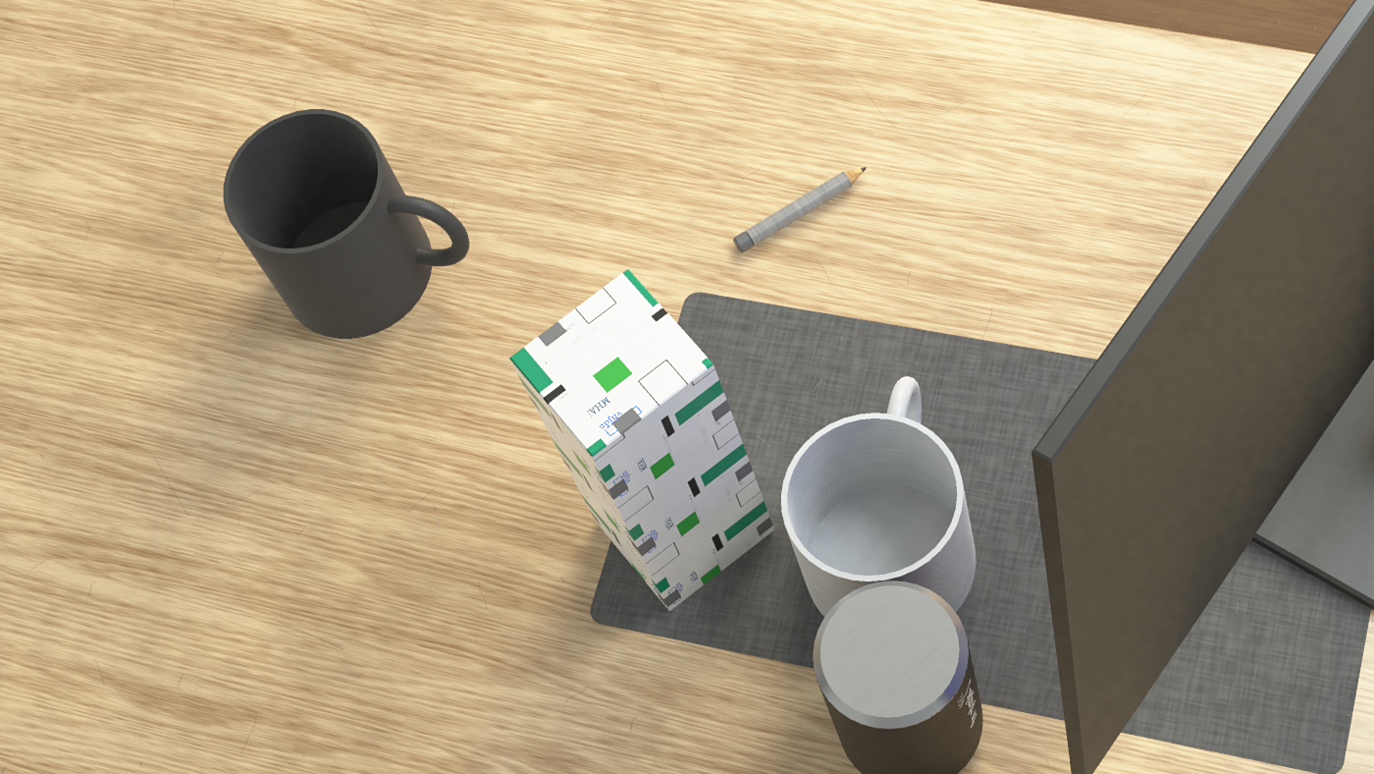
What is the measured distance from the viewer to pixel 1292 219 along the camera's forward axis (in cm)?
93.3

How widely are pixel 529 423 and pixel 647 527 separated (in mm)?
175

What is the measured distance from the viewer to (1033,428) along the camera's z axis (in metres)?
1.35

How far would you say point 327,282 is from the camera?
1.39 meters

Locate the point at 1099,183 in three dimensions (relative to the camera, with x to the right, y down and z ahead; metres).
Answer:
(0.231, -0.114, 1.405)

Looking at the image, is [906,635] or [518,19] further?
[518,19]

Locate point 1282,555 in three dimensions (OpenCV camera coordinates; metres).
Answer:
(0.305, 0.086, 1.287)

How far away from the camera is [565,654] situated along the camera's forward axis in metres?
1.34

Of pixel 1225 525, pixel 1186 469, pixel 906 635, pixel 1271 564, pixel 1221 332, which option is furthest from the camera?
pixel 1271 564

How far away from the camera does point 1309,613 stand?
1277 millimetres

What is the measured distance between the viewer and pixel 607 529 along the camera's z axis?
1341mm

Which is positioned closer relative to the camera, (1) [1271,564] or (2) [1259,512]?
(2) [1259,512]

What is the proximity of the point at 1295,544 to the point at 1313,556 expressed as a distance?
0.01 m

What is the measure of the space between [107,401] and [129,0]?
11.06 inches

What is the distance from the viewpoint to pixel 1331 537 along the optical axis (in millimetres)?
1282

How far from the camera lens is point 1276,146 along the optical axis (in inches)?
33.96

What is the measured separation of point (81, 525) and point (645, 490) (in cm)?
38.3
